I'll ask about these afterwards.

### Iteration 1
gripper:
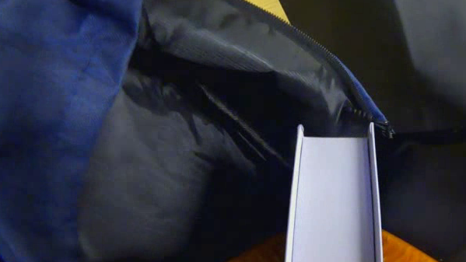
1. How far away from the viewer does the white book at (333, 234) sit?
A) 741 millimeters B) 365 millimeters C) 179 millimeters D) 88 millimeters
D

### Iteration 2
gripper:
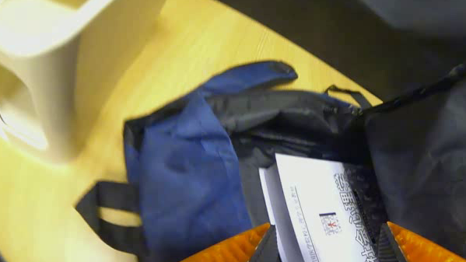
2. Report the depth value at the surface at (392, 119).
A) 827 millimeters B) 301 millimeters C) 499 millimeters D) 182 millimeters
D
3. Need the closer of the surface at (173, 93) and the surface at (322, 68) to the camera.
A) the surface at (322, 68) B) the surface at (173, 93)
B
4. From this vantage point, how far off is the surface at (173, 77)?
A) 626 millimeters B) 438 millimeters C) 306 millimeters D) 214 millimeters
C
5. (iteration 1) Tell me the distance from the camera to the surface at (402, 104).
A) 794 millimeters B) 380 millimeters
B
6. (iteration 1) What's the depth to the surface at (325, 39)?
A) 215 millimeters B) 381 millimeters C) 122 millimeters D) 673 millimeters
B

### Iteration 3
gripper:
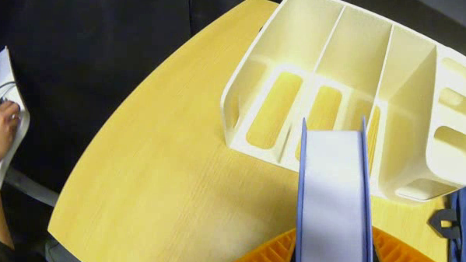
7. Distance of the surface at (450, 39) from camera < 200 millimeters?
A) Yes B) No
B
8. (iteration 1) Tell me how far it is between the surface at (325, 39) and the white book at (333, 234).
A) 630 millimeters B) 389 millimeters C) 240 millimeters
B

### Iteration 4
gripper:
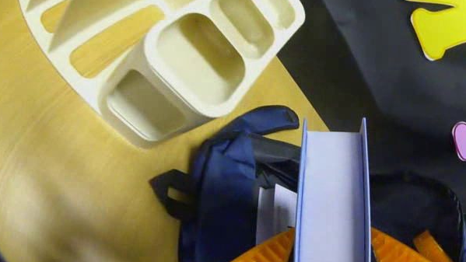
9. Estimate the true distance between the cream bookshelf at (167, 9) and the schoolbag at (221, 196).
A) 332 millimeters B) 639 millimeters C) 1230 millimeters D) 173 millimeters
A
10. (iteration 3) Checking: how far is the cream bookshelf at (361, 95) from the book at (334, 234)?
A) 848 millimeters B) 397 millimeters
B

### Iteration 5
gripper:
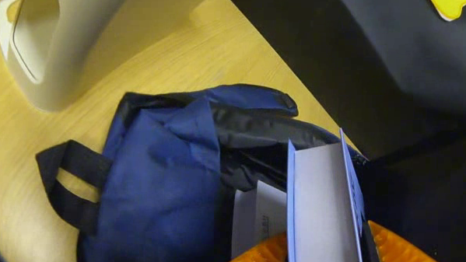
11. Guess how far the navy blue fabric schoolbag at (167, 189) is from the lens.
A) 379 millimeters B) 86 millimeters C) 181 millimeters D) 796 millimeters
C
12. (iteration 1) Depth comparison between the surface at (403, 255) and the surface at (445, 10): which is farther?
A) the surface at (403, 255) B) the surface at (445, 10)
B
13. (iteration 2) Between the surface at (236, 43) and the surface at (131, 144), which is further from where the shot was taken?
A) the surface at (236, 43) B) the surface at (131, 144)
A
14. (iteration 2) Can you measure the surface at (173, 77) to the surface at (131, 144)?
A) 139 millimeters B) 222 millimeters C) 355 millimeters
A
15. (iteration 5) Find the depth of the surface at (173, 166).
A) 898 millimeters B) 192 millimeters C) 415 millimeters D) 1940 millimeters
B
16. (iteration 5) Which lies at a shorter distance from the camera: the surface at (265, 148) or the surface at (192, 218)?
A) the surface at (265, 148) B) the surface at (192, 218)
B
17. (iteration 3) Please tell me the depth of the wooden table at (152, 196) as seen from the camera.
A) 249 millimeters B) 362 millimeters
B
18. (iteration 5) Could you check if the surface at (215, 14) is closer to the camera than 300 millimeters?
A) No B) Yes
A
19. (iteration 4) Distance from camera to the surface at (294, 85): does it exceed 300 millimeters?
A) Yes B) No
A
